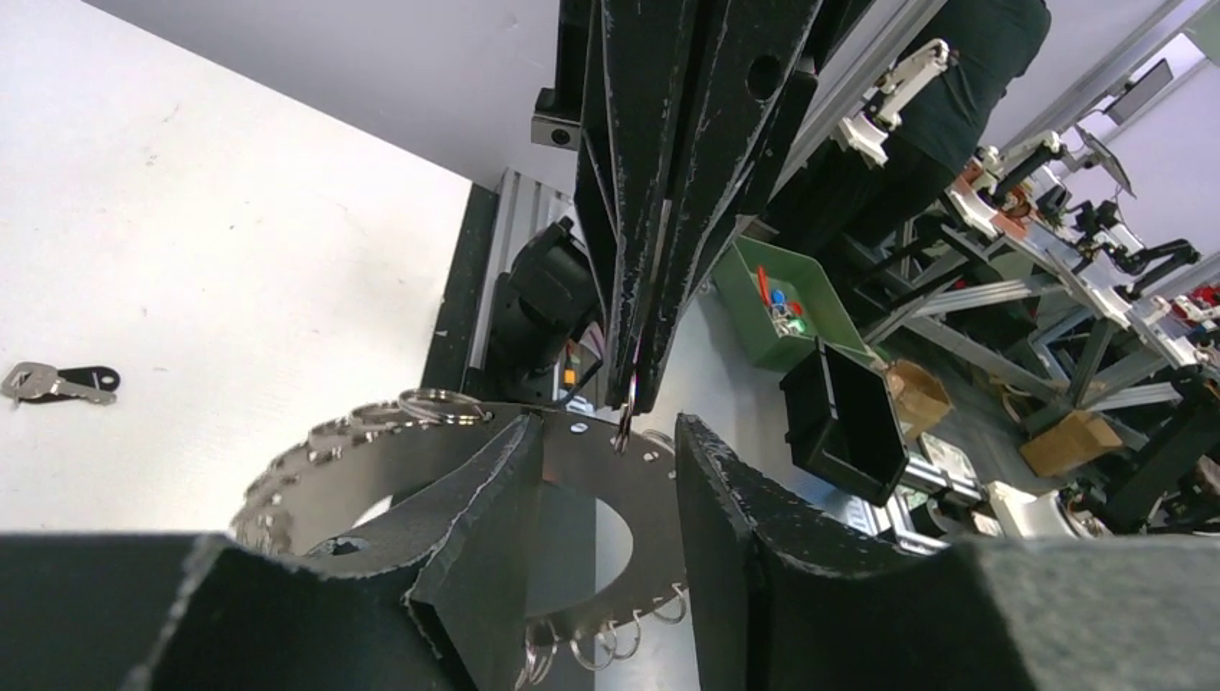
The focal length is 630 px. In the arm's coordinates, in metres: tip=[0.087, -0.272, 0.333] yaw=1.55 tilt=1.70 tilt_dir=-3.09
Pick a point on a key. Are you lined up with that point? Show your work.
Key: pixel (53, 385)
Going straight down, the gripper lands: below the picture
Error right in the picture ≈ -0.214 m
Error up in the picture ≈ 0.157 m
Picture right, in the arm's axes = (cos(yaw), sin(yaw)) = (cos(1.55), sin(1.55)) = (0.021, 1.000)
Picture up, in the arm's axes = (-sin(yaw), cos(yaw)) = (-1.000, 0.021)
Move = error right × picture right + error up × picture up = -0.214 × (0.021, 1.000) + 0.157 × (-1.000, 0.021) = (-0.161, -0.211) m
Goal = tip + move = (0.087, -0.272) + (-0.161, -0.211) = (-0.074, -0.483) m
Length of the move = √((-0.161)² + (-0.211)²) = 0.265 m
Lined up (within 0.02 m)? 0.265 ≥ 0.02, so no
